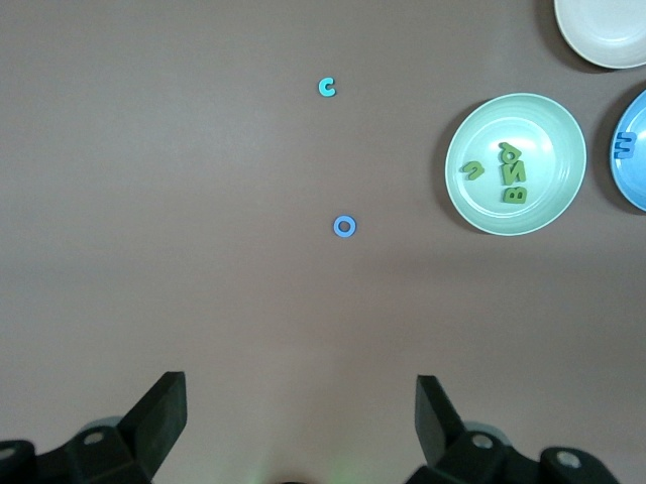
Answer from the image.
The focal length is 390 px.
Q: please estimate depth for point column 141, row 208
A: ~60.1 centimetres
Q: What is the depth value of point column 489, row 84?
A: ~55.2 centimetres
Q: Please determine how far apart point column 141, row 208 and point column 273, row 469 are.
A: ~50.5 centimetres
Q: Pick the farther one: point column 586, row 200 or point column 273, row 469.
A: Point column 273, row 469
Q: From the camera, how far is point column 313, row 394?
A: ~66.1 centimetres
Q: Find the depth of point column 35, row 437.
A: ~69.1 centimetres
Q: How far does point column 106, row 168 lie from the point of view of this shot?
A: ~58.9 centimetres
